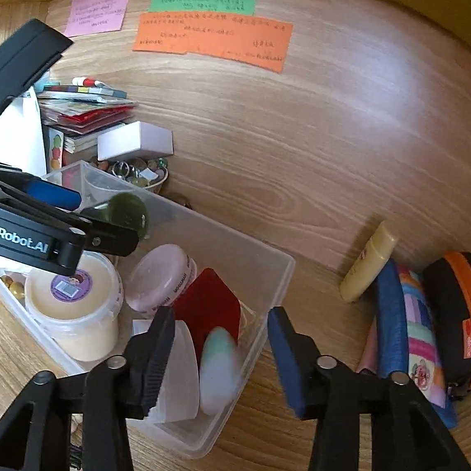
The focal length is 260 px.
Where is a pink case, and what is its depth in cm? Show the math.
Position in the image: (162, 278)
Opposite edges: (130, 308), (184, 252)
Size in the image = √((184 − 130)² + (308 − 252)²) = 78 px
True size ≈ 5.8 cm
Distance from the camera = focal length × true size / size in the image = 260 × 5.8 / 78 = 19.3 cm
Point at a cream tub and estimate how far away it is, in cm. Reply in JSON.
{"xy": [75, 303], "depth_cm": 13.5}
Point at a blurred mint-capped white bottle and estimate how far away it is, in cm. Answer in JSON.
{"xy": [219, 369], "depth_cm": 12.1}
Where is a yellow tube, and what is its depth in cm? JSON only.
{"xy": [368, 266], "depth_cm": 24.5}
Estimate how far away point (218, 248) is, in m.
0.225
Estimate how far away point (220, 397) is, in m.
0.109
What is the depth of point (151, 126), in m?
0.270
